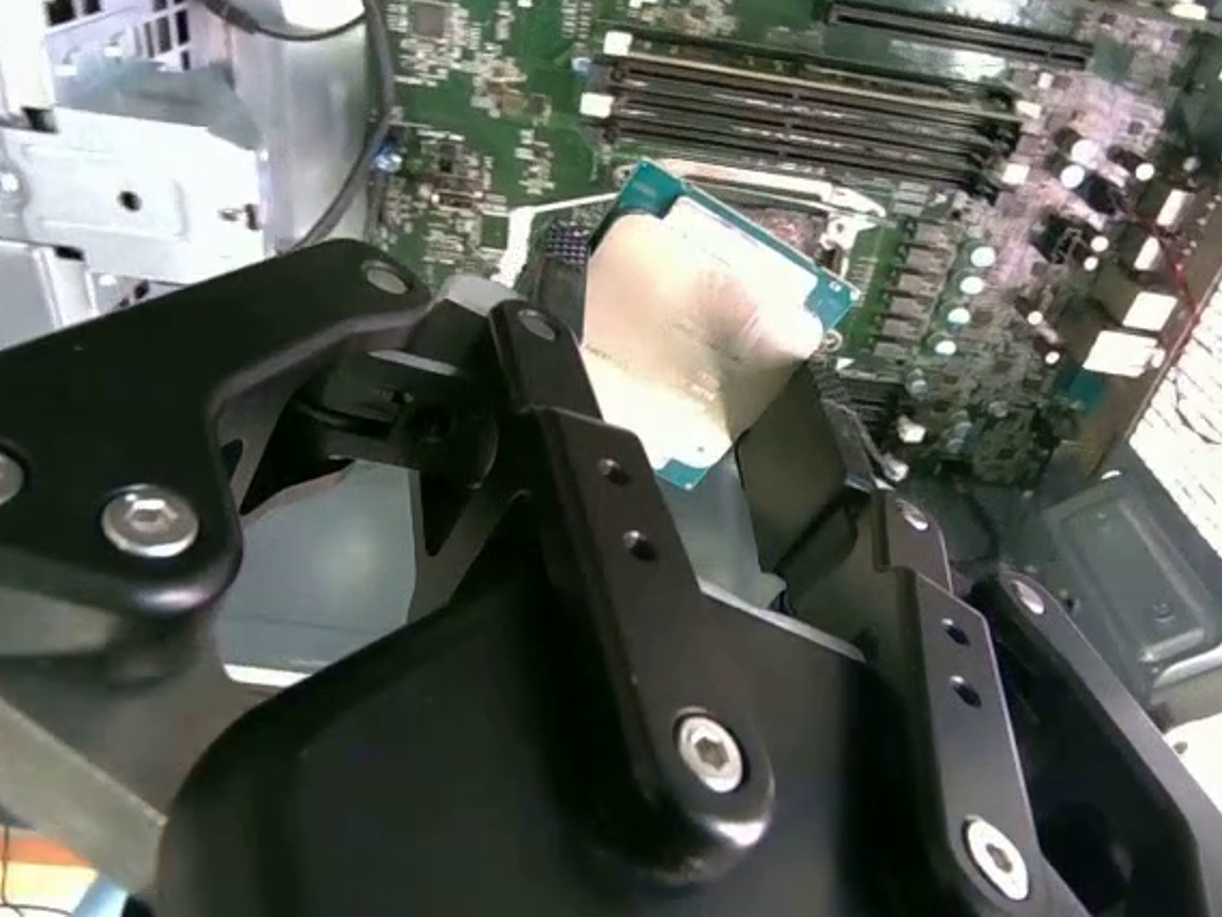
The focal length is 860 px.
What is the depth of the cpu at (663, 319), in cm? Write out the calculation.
True size ≈ 4.1 cm
Opposite edges: (587, 269), (775, 393)
Apparent size = √((775 - 587)² + (393 - 269)²) = 225 px
Distance from the camera = focal length · true size / apparent size = 860 · 4.1 / 225 = 15.7 cm
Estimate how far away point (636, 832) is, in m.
0.058
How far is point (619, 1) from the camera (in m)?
0.284
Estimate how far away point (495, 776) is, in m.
0.060
